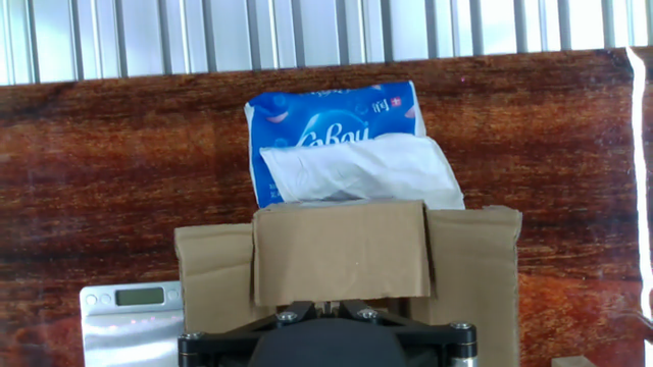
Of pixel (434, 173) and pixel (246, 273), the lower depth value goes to pixel (246, 273).
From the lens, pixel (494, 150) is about 41.8 centimetres away.
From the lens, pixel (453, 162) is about 41.9 centimetres away.
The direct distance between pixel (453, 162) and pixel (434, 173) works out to 6.0 centimetres.
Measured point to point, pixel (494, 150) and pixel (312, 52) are 18.6 centimetres apart.
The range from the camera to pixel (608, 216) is 42.2 centimetres.
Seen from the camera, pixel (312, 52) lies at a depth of 41.5 centimetres.
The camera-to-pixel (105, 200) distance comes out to 41.6 centimetres.
